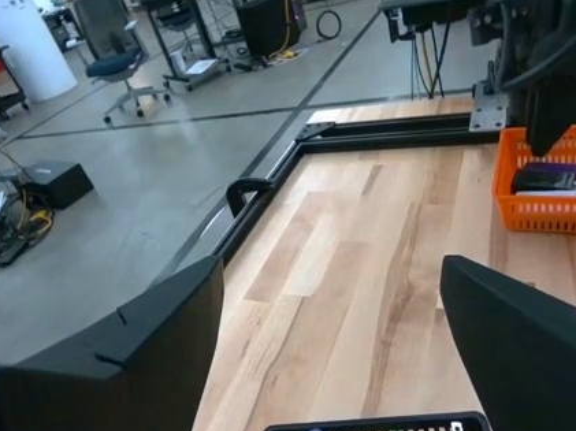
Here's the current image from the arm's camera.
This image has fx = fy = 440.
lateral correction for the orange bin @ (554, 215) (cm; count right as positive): 25.8
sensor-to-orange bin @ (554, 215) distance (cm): 45.7
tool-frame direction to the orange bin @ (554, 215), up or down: down
